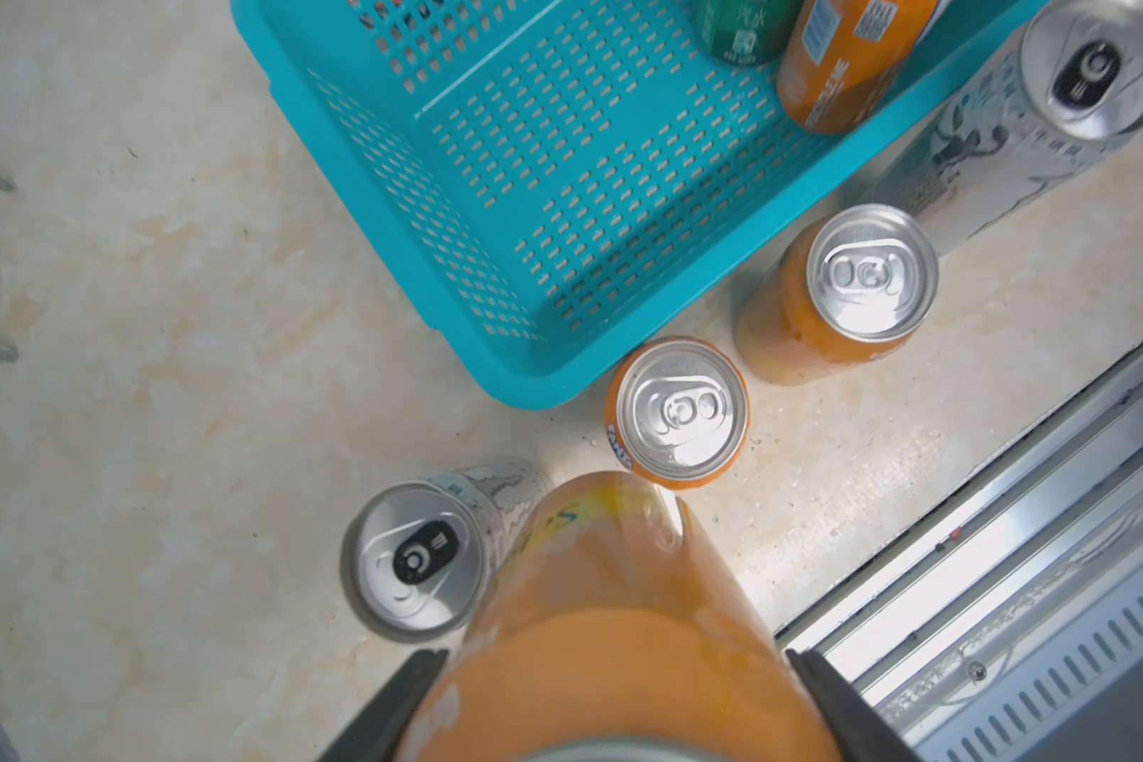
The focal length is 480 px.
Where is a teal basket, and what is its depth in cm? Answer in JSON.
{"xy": [559, 168], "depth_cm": 32.1}
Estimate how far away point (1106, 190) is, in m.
0.304
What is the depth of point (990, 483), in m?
0.296
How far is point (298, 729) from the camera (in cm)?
30.6
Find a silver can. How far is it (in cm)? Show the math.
Position in the image: (1083, 74)
Edge pixels: (984, 65), (1079, 173)
Span in the image = sqrt((1079 - 984)**2 + (173 - 65)**2) = 144 px
True span ~ 5.1 cm
Distance = focal length * true span / span in the image = 480 * 5.1 / 144 = 17.0 cm
